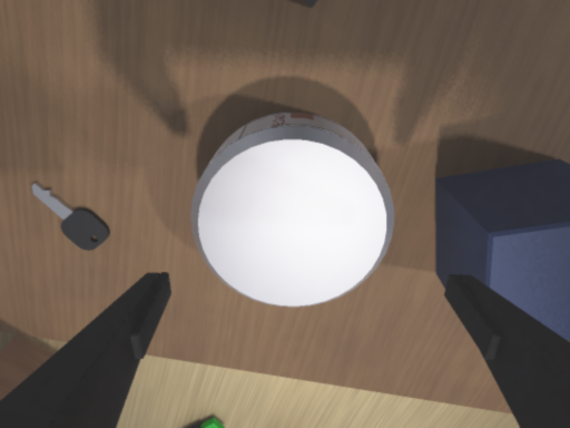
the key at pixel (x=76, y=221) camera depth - 18.8 centimetres
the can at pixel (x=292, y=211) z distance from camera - 14.7 centimetres
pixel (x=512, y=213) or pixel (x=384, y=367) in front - pixel (x=512, y=213)
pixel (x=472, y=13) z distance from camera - 14.5 centimetres
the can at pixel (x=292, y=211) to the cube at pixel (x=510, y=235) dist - 7.8 centimetres
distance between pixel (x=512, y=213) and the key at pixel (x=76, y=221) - 19.8 centimetres
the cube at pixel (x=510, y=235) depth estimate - 12.6 centimetres
